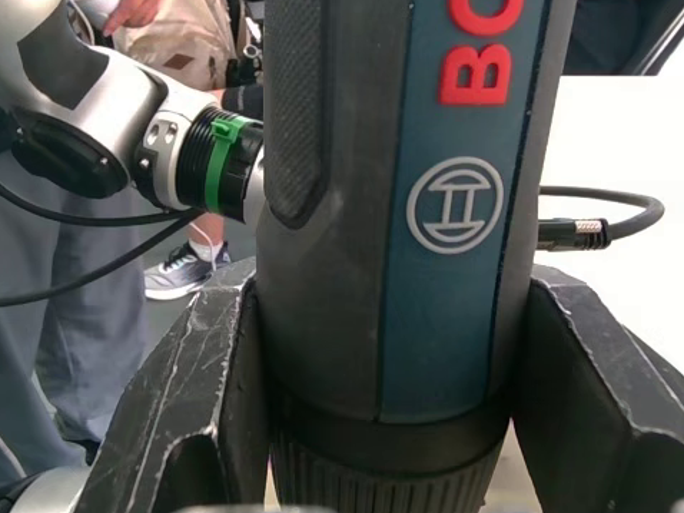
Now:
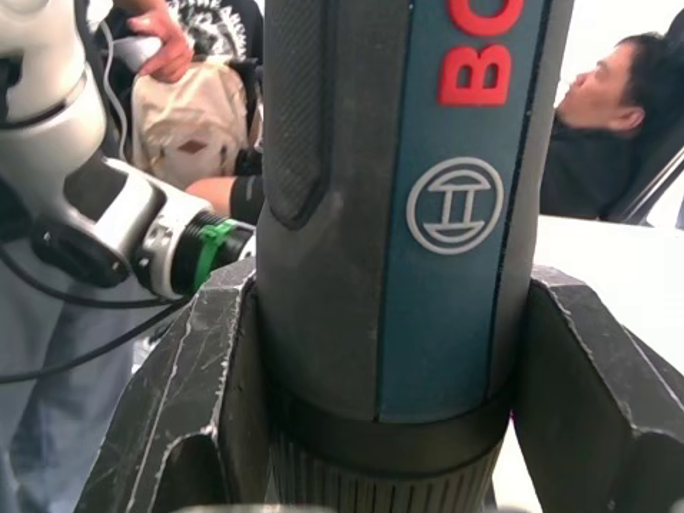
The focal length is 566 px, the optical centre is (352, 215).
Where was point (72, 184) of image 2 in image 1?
[17, 48]
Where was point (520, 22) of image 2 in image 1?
on the gripper
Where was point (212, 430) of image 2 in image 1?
on the gripper
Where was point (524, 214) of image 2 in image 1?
on the gripper
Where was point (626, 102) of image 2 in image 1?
out of view
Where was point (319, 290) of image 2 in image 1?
on the gripper
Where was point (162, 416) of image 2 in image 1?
on the gripper
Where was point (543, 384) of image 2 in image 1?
on the gripper
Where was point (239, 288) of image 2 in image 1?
on the gripper
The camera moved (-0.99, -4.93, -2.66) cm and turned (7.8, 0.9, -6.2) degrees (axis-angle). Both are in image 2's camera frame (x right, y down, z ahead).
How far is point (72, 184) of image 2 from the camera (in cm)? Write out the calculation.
Same point in image 1: (17, 48)
Lens distortion: too large to triangulate
Depth ≈ 33.4 cm
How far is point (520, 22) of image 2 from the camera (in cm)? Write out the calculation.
Same point in image 1: it moves with the camera, so can't triangulate
Depth ≈ 5.9 cm
